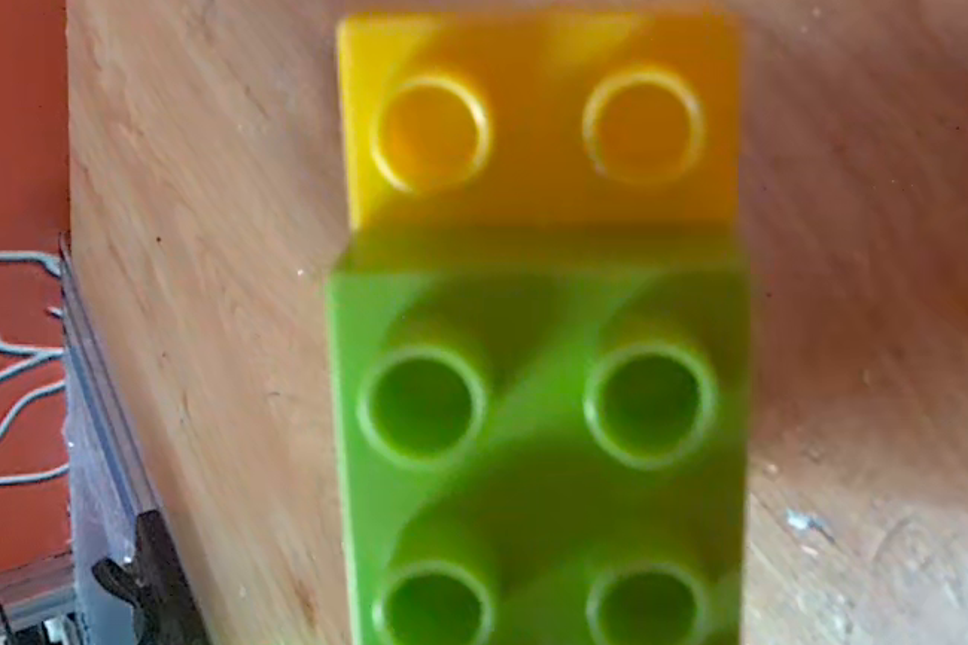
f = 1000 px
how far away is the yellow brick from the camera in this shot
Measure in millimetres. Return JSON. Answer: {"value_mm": 77}
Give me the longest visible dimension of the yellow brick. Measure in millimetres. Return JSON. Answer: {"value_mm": 30}
